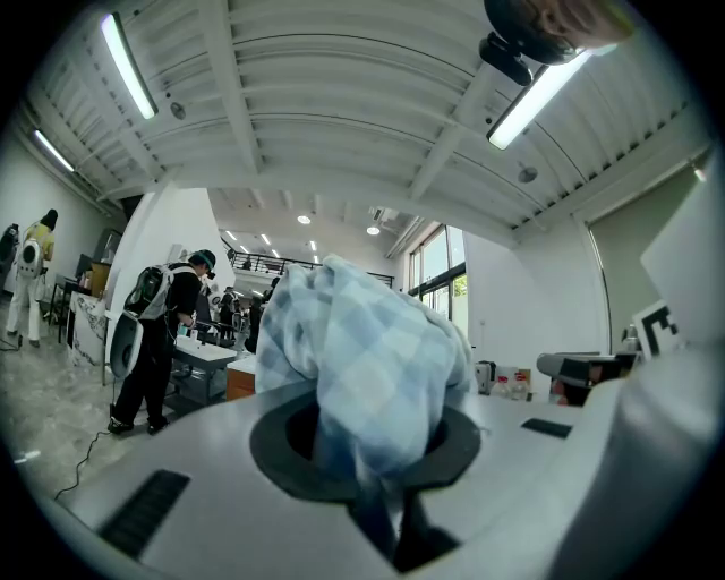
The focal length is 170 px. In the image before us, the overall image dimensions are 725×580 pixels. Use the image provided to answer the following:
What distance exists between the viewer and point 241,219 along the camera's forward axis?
251.87 inches

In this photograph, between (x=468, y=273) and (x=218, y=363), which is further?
(x=468, y=273)

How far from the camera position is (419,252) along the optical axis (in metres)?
6.628

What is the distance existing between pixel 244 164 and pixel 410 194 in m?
2.175

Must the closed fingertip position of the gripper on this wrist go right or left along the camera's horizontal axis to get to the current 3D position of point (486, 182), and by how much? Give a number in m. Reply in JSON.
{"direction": "right", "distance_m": 1.520}

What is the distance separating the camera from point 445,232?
4.919 metres

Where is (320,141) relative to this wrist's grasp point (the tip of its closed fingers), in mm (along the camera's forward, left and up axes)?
(1346, 444, 1645)

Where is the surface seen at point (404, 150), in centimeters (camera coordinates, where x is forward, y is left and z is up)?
(147.3, -46.2, 147.4)

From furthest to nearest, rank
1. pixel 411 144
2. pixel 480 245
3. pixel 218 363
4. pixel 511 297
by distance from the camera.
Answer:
pixel 480 245, pixel 511 297, pixel 411 144, pixel 218 363

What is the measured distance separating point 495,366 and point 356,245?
21.466 feet

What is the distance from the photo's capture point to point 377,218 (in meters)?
5.811

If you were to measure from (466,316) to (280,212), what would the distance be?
7886 millimetres

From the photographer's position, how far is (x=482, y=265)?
3053 mm

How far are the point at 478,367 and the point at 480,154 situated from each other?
276.7cm

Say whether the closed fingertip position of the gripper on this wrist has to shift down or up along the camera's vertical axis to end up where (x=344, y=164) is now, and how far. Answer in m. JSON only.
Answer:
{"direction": "up", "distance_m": 1.540}

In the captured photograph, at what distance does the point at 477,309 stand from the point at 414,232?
420.5 cm

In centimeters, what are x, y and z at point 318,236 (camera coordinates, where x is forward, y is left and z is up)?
(706.0, 180.9, 232.2)

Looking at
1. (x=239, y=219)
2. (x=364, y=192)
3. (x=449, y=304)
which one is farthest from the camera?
(x=239, y=219)

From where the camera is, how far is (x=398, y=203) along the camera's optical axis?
6.405 ft

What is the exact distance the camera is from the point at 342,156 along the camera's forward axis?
1.650m

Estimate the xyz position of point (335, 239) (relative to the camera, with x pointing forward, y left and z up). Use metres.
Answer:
(7.189, 1.086, 2.189)

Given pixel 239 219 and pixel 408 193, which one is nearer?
pixel 408 193

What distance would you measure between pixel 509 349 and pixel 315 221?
7.643 m

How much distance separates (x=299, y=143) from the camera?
147.7 cm

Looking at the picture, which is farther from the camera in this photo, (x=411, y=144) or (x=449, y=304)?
(x=449, y=304)

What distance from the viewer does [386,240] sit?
7.582m

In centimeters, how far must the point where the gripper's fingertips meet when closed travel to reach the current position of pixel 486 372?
282.5
